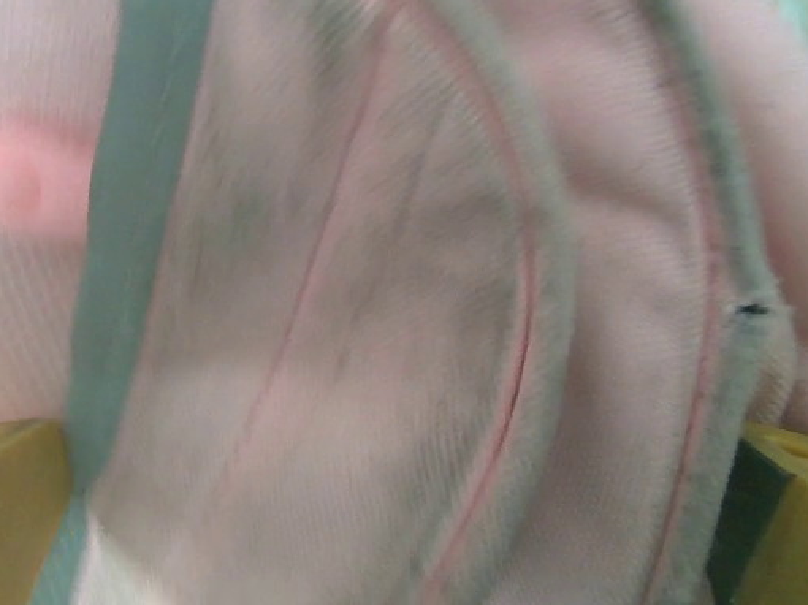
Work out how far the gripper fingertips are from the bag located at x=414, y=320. About 2.3cm from the bag.
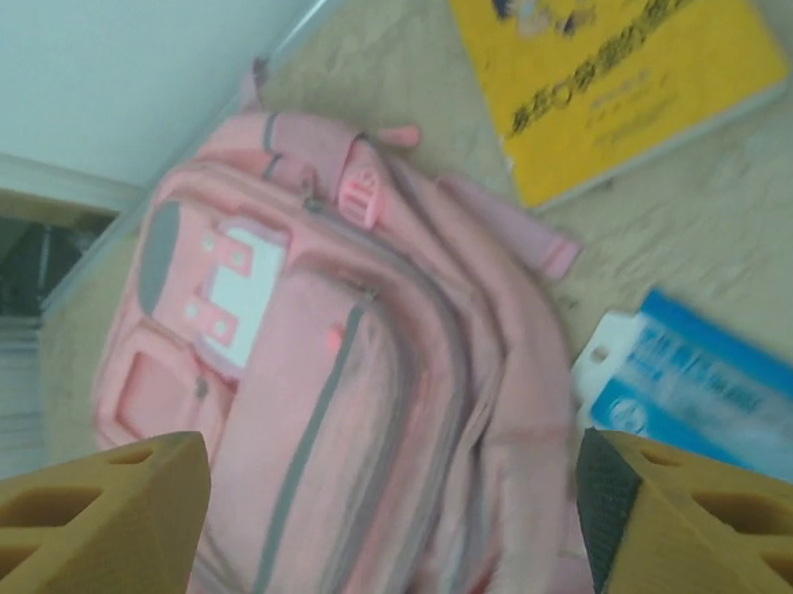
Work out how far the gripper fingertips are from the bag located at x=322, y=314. About 25.8cm from the bag.
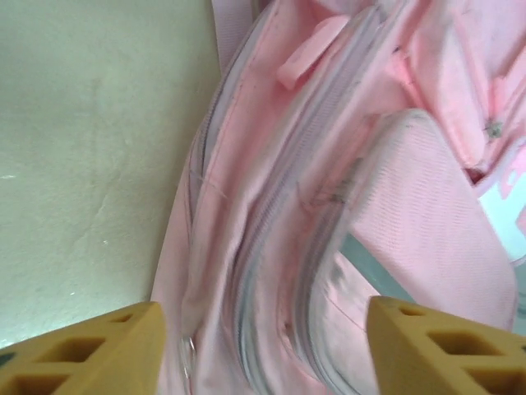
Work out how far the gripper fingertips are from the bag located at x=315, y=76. About 9.7cm from the bag.
